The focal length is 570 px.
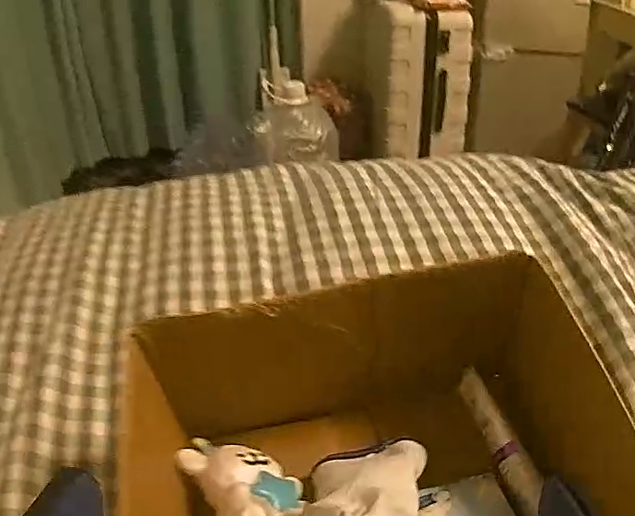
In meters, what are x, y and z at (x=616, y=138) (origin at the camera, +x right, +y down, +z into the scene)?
(0.711, -0.302, 1.209)

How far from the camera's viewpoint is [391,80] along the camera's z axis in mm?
1703

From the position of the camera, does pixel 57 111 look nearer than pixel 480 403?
No

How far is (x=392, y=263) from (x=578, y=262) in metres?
0.16

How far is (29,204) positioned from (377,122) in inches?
45.59

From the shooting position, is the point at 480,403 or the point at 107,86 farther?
the point at 107,86

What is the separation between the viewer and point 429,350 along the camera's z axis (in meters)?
0.33

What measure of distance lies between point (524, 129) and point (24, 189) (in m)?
1.65

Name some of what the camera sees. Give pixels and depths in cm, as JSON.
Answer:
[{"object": "rolled tube", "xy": [499, 443], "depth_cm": 29.8}, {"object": "open cardboard box", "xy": [572, 351], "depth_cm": 25.9}, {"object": "white rabbit toy", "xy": [241, 480], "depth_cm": 27.1}]

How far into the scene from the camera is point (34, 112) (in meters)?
1.68

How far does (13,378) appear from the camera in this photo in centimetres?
36.5

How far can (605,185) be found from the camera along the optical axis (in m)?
0.56

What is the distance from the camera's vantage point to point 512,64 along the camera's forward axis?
67.87 inches

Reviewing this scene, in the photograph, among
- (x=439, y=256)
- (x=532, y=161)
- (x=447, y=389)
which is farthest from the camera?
(x=532, y=161)

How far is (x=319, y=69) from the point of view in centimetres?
210.2

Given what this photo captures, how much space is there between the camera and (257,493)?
0.26 m

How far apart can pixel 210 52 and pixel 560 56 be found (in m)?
1.26

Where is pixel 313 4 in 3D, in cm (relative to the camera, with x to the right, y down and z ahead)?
(-1.4, -94.5, 195.8)
